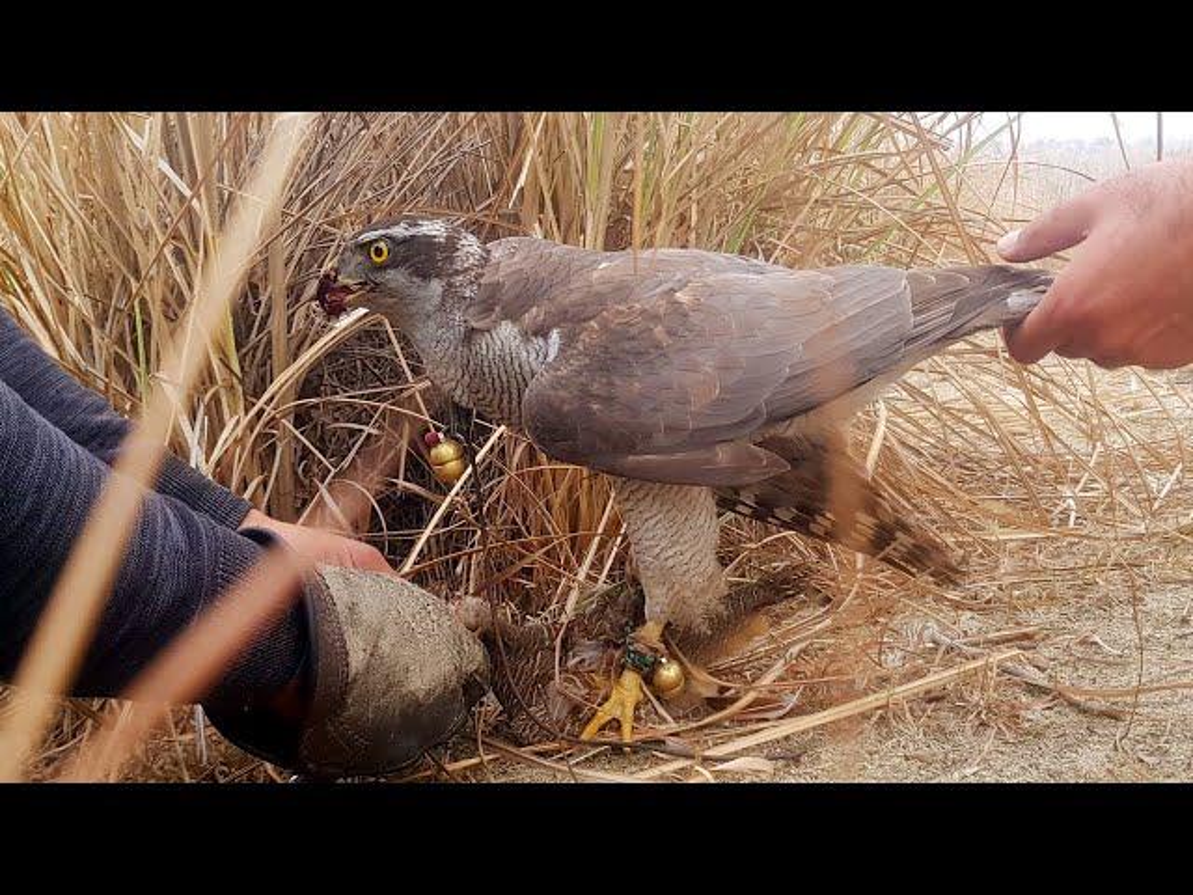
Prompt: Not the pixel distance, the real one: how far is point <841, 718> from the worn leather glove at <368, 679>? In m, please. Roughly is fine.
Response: 0.28

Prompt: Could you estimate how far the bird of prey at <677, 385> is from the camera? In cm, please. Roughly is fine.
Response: 95

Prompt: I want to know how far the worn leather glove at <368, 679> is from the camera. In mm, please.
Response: 890

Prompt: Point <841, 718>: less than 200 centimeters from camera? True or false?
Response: True

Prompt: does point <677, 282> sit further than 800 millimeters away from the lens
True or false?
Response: True

